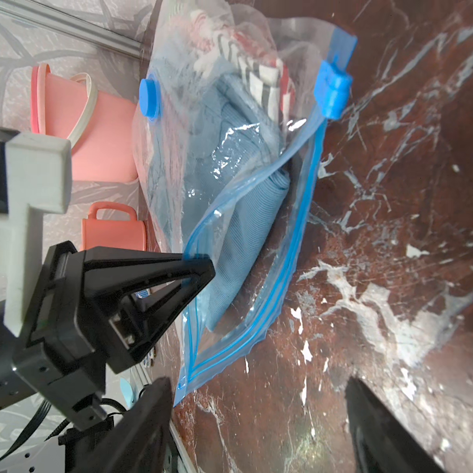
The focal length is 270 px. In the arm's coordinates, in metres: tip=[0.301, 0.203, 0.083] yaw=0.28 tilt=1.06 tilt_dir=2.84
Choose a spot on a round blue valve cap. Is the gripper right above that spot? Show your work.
Round blue valve cap: pixel (147, 100)
Spot straight below the gripper: (378, 348)
Offset right in the image ≈ -0.208 m
Offset up in the image ≈ 0.191 m
Image right, in the arm's axes = (cos(yaw), sin(yaw)) = (cos(0.28), sin(0.28)) = (0.961, 0.276)
Image up, in the arm's axes = (-sin(yaw), cos(yaw)) = (-0.276, 0.961)
Move = offset right × image right + offset up × image up = -0.208 × (0.961, 0.276) + 0.191 × (-0.276, 0.961) = (-0.253, 0.126) m
New position = tip + move = (0.301, 0.203) + (-0.253, 0.126) = (0.048, 0.329) m
Length of the move = √((-0.253)² + 0.126²) = 0.283 m
Lined up (within 0.02 m)? 0.283 ≥ 0.02, so no
